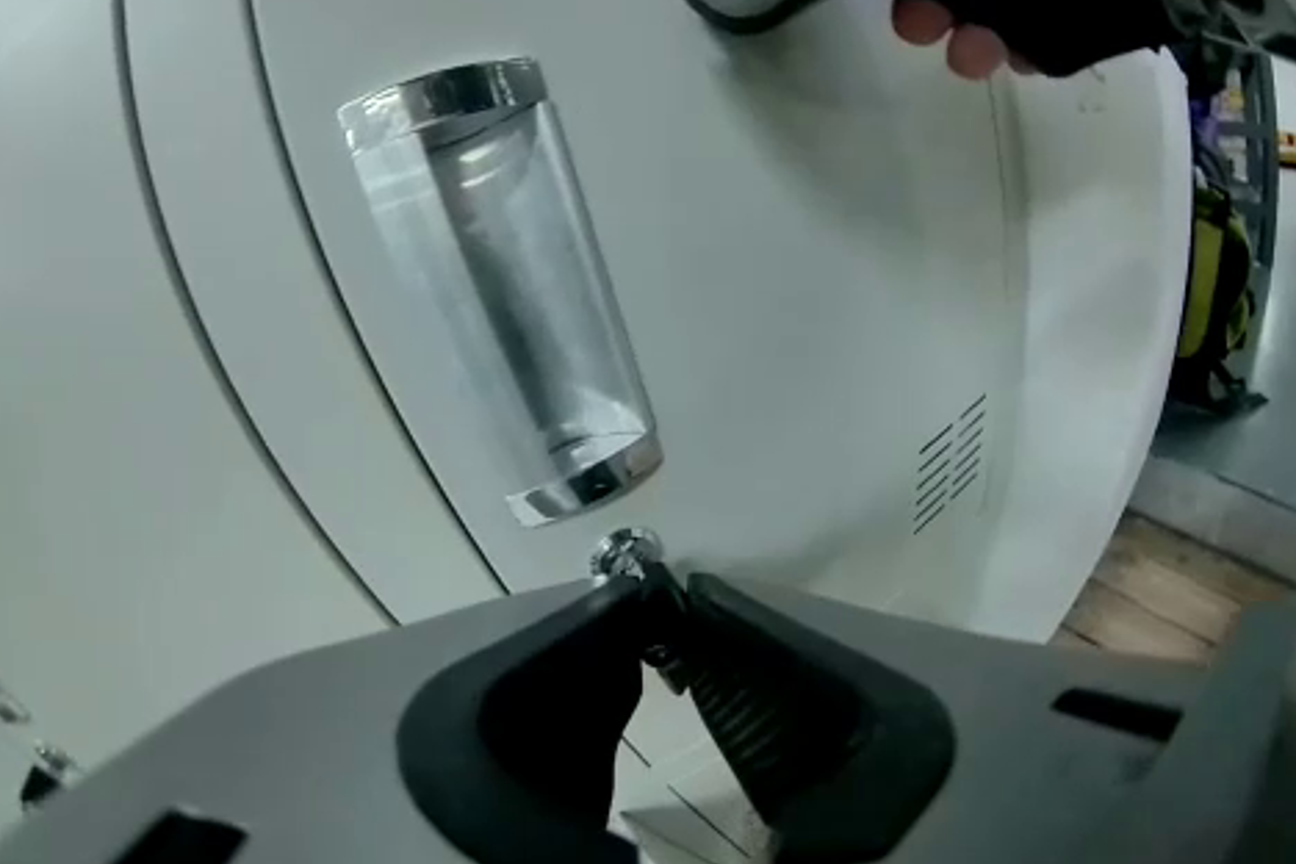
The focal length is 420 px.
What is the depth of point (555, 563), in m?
0.120
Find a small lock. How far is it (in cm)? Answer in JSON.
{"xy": [624, 560], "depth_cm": 12.8}
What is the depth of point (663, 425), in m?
0.123
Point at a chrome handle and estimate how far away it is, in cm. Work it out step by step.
Pixel: (499, 286)
Endpoints: (442, 315), (601, 259)
Size in the image = sqrt((601 - 442)**2 + (315 - 259)**2) = 169 px
True size ~ 4.1 cm
Distance from the camera = focal length * true size / size in the image = 420 * 4.1 / 169 = 10.2 cm
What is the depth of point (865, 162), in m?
0.131
